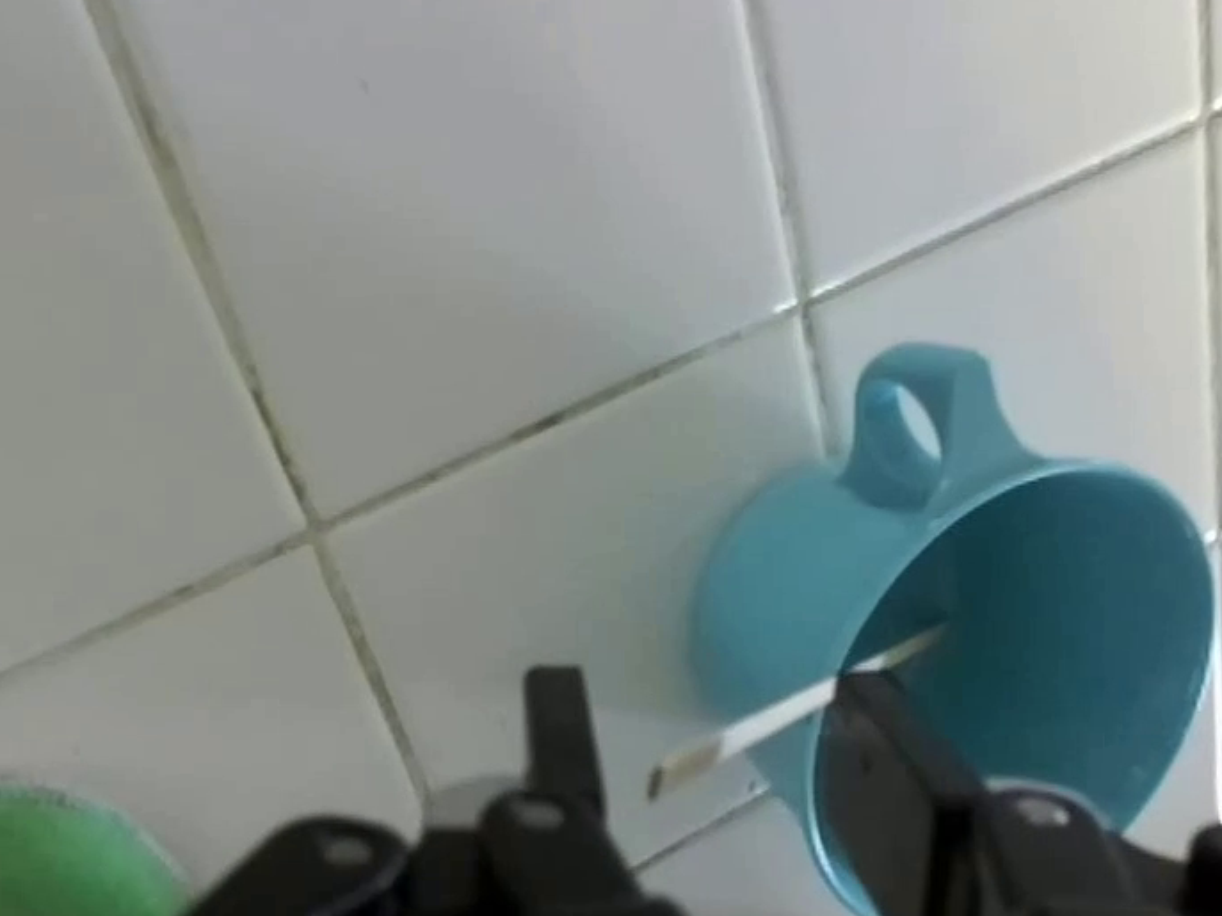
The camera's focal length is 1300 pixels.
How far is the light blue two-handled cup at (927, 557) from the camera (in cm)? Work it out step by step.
Physical size ≈ 9.2 cm
Endpoints: (745, 506), (1211, 637)
Apparent size = sqrt((1211 - 745)^2 + (637 - 506)^2) = 484 px
Distance from the camera = focal length * physical size / apparent size = 1300 * 9.2 / 484 = 24.7 cm
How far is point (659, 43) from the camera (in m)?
0.236
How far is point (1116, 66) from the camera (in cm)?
27.8
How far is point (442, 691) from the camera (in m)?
0.268
